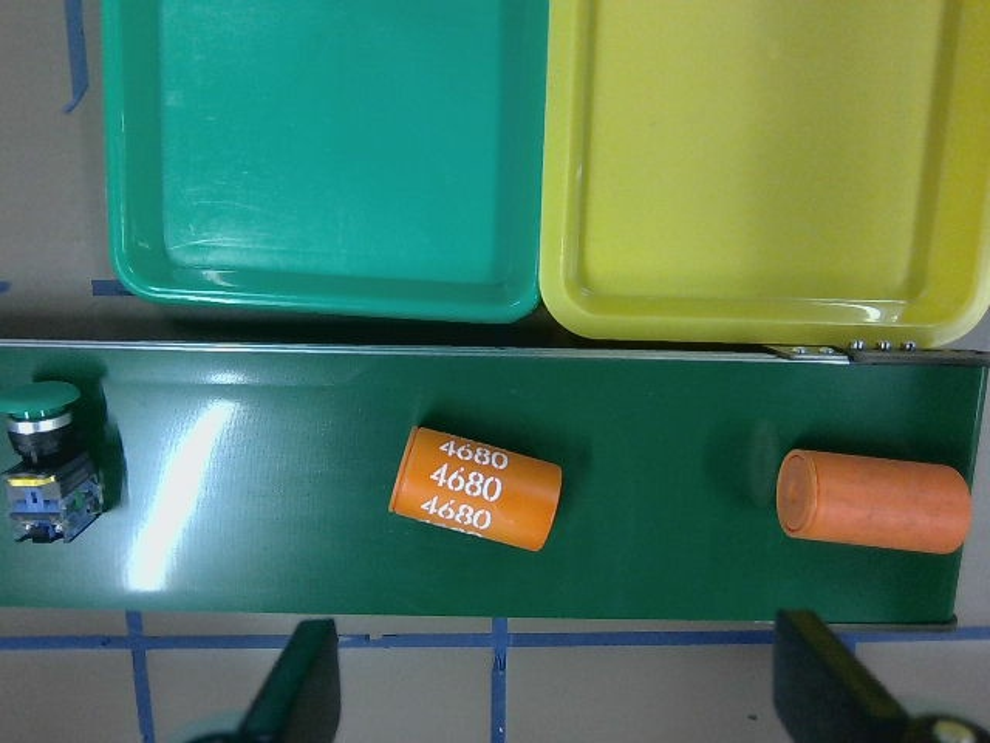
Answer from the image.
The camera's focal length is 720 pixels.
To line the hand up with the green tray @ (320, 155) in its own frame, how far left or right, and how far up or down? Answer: left: 11.7 centimetres, up: 15.4 centimetres
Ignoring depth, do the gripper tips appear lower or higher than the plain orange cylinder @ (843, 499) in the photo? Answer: lower
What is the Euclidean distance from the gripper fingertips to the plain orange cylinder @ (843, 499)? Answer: ~25.9 centimetres
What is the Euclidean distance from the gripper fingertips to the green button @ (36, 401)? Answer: ~31.7 centimetres
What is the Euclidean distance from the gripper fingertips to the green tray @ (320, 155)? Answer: ~34.0 centimetres
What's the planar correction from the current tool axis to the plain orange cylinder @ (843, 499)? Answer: right: 16.2 centimetres, down: 2.9 centimetres
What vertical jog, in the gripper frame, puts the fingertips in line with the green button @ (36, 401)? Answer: up: 2.0 centimetres
